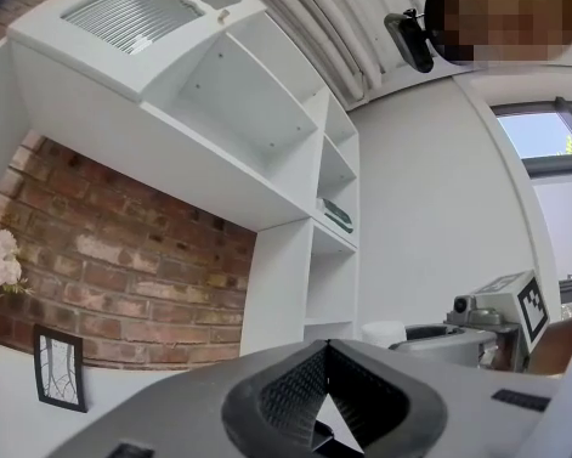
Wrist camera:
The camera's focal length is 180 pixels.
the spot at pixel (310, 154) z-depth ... 552 mm
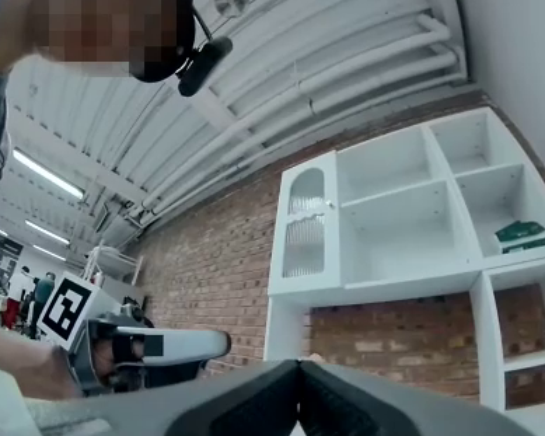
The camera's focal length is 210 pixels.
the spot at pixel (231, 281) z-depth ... 1494 mm
